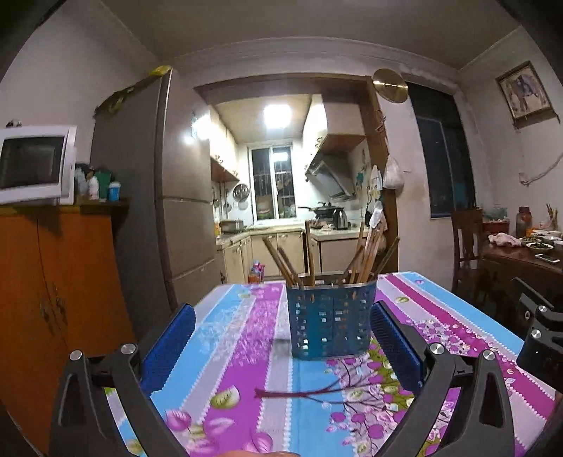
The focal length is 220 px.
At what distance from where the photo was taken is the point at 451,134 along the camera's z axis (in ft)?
4.868

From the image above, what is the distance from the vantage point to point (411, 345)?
0.230ft

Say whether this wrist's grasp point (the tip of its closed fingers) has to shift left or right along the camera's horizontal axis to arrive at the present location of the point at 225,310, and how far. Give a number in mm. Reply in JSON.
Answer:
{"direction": "left", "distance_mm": 157}

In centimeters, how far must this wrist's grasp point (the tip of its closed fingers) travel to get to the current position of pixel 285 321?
40.1

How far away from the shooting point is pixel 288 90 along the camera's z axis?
1.541 metres

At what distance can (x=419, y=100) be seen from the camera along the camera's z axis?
4.718ft

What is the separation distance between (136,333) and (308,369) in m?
1.033

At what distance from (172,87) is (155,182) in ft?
1.682

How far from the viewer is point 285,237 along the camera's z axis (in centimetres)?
319.2

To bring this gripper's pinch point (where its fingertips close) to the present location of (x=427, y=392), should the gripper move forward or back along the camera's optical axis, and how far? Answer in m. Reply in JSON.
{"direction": "back", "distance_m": 0.088}

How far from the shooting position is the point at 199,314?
21.67 inches

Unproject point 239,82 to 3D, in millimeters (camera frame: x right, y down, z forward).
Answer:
(-328, -1240, 1360)

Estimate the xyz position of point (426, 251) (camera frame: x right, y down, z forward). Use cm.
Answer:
(119.7, 9.6, 148.8)

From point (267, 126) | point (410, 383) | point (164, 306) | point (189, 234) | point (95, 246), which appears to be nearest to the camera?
point (410, 383)

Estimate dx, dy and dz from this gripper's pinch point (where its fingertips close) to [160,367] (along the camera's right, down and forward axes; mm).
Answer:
(-51, 19, -61)

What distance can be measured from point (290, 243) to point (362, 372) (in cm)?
290.3

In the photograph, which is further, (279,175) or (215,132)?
(279,175)

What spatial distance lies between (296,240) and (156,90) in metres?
2.663

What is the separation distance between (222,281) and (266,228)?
1.696 m

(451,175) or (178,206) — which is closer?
(178,206)

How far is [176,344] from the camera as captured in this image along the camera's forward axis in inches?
3.40

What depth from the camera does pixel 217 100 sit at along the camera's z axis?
1561mm

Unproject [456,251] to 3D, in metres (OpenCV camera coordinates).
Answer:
(1.558, 0.110, 1.458)

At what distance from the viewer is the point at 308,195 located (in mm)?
3606

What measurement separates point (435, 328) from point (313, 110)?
2.348 m

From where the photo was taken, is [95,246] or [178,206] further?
[178,206]

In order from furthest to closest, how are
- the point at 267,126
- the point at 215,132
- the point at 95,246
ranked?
the point at 267,126 → the point at 215,132 → the point at 95,246
